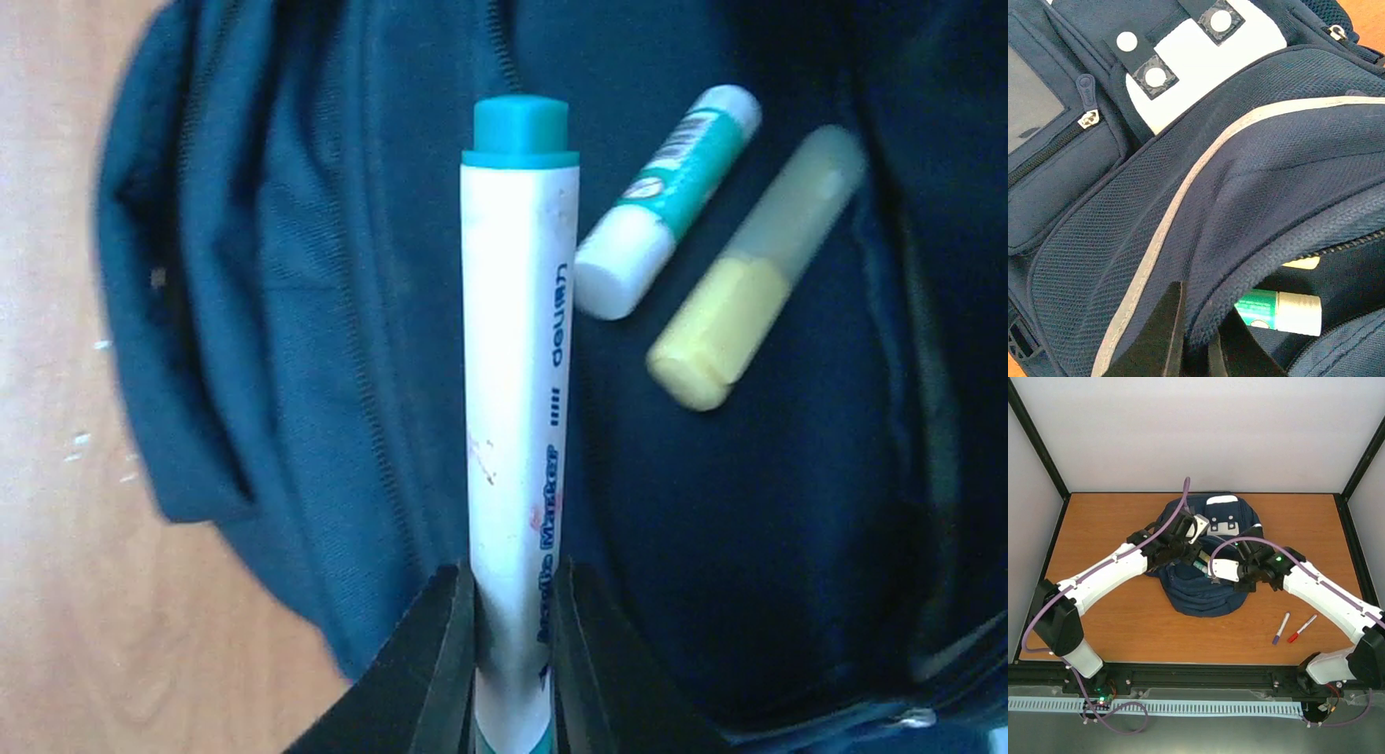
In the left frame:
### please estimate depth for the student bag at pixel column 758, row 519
Roughly 19.0 cm.

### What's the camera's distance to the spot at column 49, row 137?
Roughly 20.1 cm.

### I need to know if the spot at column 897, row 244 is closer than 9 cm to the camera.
No.

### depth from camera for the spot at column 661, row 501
Roughly 17.5 cm.

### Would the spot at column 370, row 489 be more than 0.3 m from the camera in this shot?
No.

